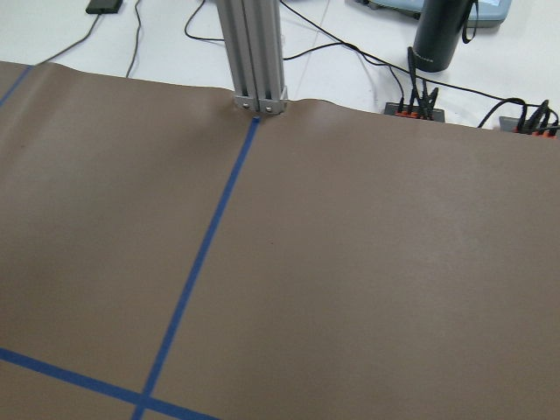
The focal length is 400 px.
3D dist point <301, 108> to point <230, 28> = 0.147 metres.
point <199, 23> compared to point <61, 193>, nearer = Point <61, 193>.
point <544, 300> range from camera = 0.400 metres.
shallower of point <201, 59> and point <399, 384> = Point <399, 384>.
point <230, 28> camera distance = 0.447 metres.
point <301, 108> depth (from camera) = 0.549 metres.
